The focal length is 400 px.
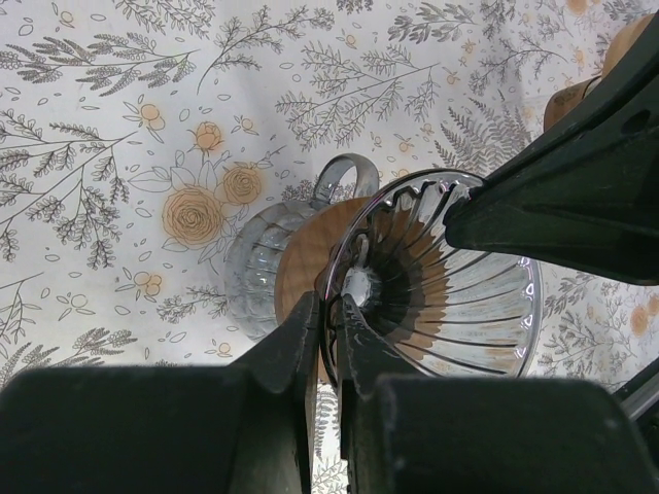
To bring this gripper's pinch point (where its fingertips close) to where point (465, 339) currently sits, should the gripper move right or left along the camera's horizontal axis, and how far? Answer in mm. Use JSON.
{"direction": "right", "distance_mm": 67}

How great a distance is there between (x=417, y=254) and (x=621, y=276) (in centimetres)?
8.1

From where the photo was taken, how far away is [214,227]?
0.905ft

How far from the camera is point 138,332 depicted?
254 millimetres

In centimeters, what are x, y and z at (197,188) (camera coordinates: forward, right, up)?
(27.1, -9.0, 4.2)

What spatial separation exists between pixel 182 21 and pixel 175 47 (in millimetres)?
20

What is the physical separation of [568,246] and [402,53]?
256 mm

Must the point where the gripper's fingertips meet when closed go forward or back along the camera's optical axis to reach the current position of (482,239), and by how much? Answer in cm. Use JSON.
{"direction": "forward", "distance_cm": 2.1}

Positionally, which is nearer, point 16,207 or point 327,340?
point 327,340

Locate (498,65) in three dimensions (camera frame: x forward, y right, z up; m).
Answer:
(0.401, 0.169, 0.187)

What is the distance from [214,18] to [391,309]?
23.3 cm

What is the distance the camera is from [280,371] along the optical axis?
7.8 centimetres

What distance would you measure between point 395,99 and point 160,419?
1.151 ft

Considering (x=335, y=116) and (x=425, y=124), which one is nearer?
(x=335, y=116)

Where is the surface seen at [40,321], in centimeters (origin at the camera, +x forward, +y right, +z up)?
(23.1, -16.9, -4.1)

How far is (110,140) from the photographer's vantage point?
24.7cm

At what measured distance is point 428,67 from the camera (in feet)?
1.18

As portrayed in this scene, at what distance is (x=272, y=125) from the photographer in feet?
0.97

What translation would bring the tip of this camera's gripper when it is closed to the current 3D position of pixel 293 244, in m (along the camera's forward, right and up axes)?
(0.042, -0.016, 0.022)

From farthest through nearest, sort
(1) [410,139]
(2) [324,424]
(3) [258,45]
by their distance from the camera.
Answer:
1. (1) [410,139]
2. (2) [324,424]
3. (3) [258,45]

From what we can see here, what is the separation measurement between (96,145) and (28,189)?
4.5 centimetres

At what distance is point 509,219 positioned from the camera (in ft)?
0.52

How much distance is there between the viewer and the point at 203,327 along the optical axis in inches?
10.72

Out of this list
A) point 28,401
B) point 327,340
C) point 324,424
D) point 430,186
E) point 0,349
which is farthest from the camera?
point 324,424

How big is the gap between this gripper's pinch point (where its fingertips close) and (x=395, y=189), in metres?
0.05

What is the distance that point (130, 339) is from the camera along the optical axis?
252 millimetres

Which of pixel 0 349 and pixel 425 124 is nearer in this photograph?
pixel 0 349
